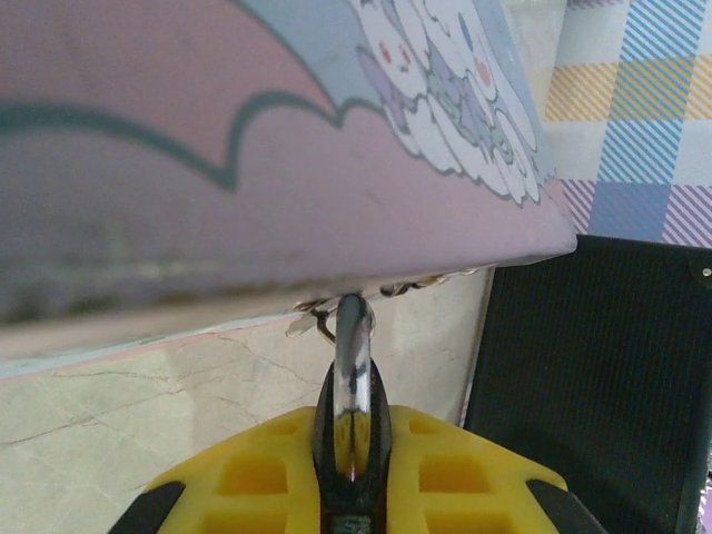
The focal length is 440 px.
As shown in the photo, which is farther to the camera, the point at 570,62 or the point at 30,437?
the point at 570,62

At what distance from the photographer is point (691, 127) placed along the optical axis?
22.21 inches

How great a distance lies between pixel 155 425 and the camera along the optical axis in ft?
0.519

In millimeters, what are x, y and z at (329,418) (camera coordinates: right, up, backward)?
(-4, -27, -77)

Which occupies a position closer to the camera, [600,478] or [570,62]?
[600,478]

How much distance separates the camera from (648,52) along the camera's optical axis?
0.602 meters

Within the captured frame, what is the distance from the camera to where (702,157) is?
0.554 metres

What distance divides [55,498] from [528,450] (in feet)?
1.363

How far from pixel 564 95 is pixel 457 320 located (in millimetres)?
443

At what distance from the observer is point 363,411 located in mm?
72

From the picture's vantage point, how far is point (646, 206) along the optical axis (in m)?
0.577

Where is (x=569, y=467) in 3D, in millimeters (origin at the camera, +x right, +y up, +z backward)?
(208, -189, -410)

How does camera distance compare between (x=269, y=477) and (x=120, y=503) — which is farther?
(x=120, y=503)

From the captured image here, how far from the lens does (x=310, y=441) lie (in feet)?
0.249

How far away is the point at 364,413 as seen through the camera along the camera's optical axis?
2.84 inches

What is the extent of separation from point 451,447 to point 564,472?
420 mm

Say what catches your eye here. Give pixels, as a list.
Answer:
- pale blue cartoon tin (224, 167)
